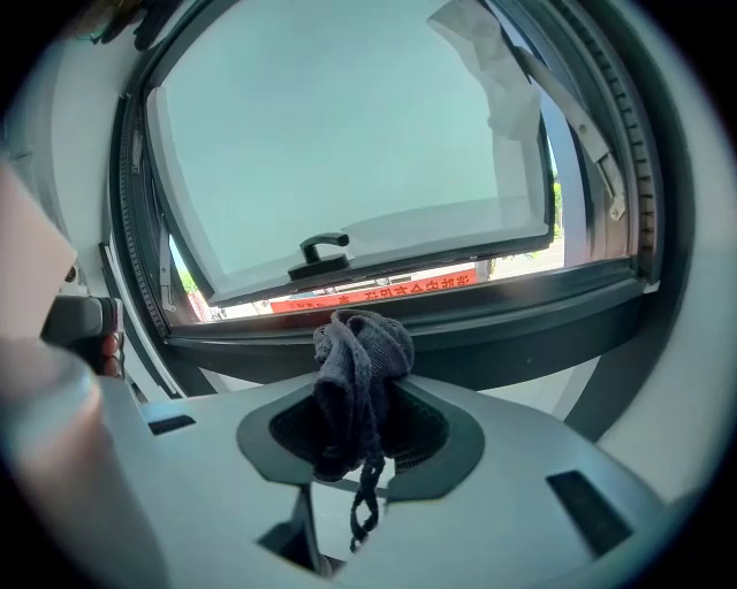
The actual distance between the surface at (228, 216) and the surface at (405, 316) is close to 43 cm.
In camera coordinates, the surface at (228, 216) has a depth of 31 cm.
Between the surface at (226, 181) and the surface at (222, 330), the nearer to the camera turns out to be the surface at (222, 330).
